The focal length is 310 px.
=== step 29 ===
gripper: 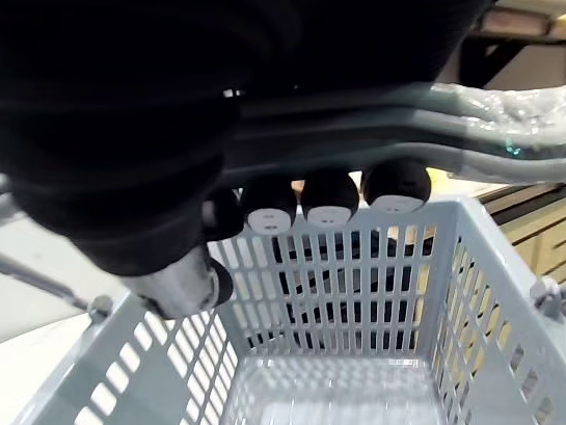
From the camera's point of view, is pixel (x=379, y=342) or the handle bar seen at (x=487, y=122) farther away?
pixel (x=379, y=342)
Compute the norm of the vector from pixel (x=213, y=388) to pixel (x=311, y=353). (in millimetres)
120
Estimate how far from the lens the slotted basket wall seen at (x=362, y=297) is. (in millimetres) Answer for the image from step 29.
315
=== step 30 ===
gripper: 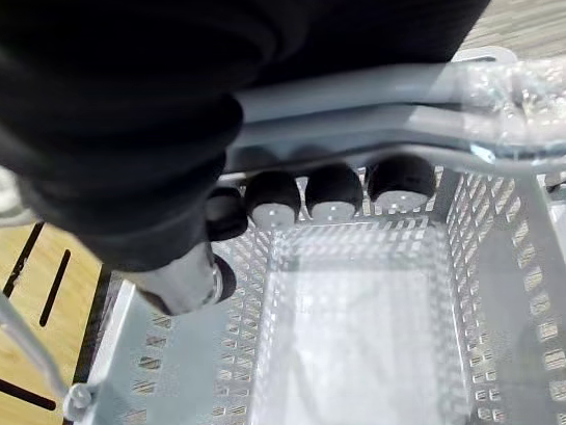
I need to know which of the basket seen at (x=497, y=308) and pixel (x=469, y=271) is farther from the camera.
pixel (x=469, y=271)
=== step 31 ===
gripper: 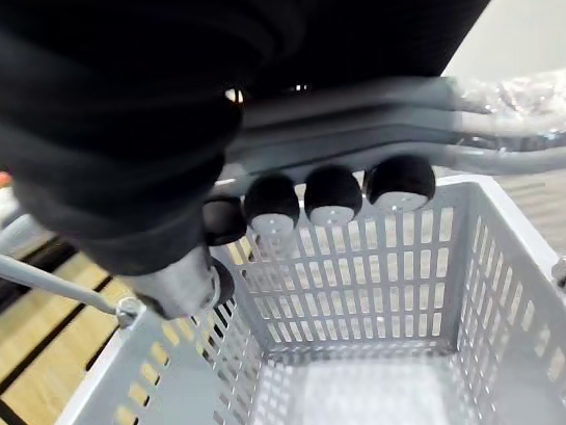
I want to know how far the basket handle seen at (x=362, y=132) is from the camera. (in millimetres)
84
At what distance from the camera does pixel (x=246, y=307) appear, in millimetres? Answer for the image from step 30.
340
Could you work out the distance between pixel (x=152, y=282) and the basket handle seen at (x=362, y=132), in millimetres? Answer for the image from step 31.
67
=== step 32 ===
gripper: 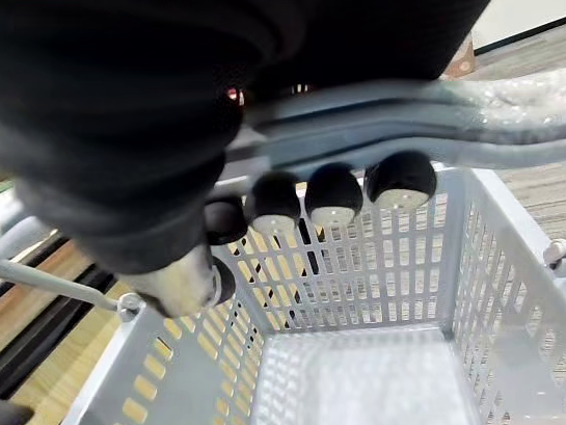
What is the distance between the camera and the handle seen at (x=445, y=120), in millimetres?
77
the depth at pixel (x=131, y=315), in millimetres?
208
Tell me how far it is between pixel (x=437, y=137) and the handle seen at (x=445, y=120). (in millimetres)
4
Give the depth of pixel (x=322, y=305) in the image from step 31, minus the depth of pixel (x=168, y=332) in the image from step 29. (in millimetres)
95
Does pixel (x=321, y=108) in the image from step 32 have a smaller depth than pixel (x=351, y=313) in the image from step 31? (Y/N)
Y.
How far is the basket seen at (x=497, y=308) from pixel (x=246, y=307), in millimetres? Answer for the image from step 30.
227
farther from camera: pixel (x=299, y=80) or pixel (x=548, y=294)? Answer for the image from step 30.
pixel (x=548, y=294)
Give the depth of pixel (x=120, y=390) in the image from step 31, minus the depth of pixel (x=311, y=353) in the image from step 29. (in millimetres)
-180
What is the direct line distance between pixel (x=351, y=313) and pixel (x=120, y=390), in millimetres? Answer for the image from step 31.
236
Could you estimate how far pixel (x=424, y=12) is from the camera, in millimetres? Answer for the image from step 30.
66
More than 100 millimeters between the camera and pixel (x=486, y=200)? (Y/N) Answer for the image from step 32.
Y.
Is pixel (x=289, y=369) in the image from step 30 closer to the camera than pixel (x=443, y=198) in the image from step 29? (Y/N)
N.
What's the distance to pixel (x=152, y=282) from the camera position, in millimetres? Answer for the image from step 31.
79
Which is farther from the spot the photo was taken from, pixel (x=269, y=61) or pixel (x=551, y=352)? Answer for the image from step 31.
pixel (x=551, y=352)
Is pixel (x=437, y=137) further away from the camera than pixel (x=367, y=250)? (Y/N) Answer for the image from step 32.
N.
